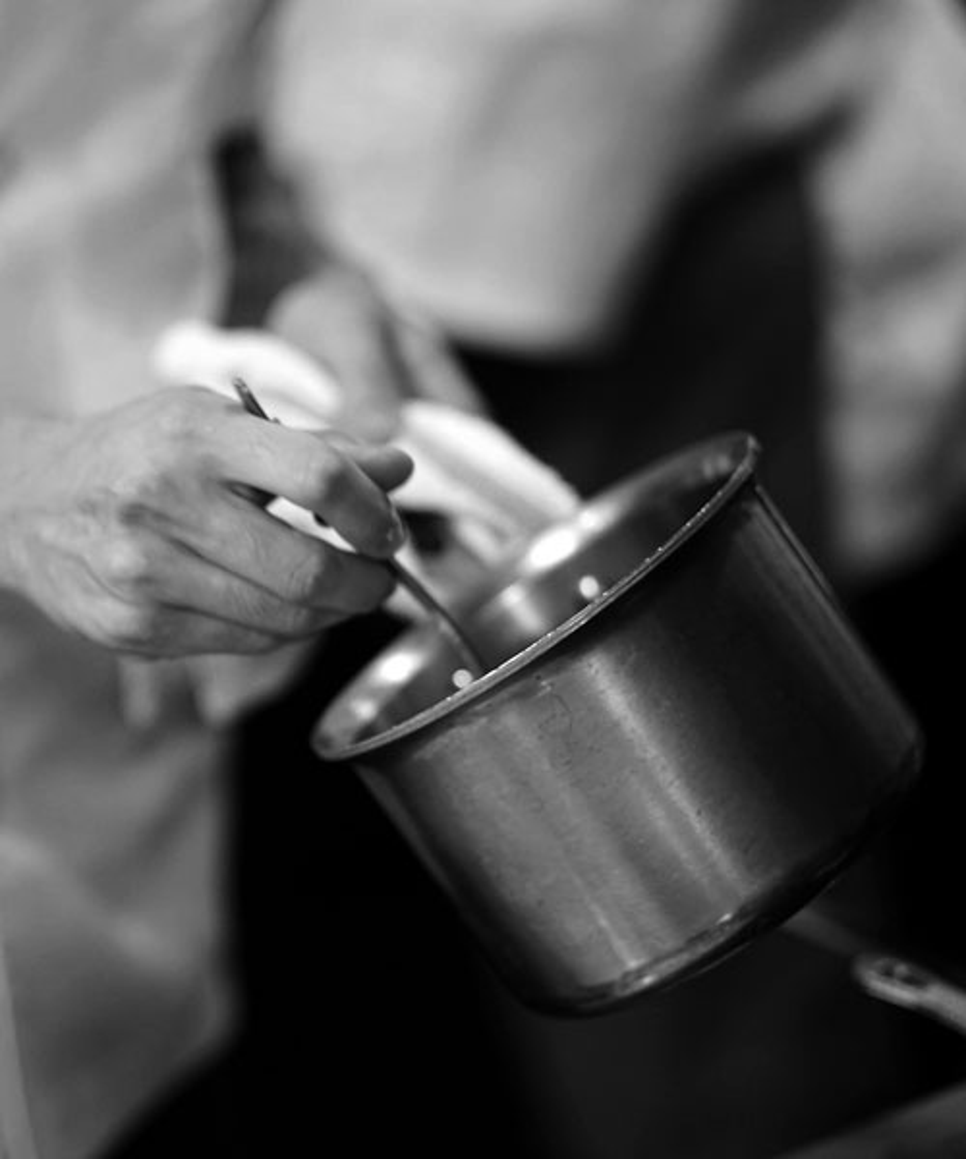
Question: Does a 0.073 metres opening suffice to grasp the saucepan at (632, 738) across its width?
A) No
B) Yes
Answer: A) No

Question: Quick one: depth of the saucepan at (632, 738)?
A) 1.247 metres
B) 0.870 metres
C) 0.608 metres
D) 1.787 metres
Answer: B) 0.870 metres

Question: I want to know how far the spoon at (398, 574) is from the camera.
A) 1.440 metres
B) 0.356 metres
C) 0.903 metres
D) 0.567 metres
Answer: C) 0.903 metres

